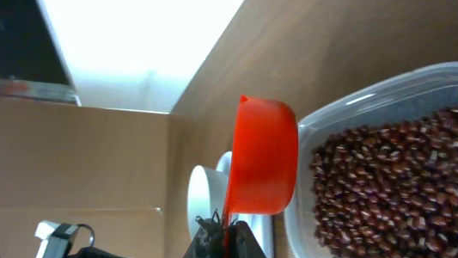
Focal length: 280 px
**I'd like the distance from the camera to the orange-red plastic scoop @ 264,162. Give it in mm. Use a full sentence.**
The camera is separated from the orange-red plastic scoop @ 264,162 by 123 mm.

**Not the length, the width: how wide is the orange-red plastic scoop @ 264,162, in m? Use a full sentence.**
The real width of the orange-red plastic scoop @ 264,162 is roughly 0.03 m.

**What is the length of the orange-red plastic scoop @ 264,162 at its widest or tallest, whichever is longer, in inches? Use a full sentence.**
Taking its longest dimension, the orange-red plastic scoop @ 264,162 measures about 2 in.

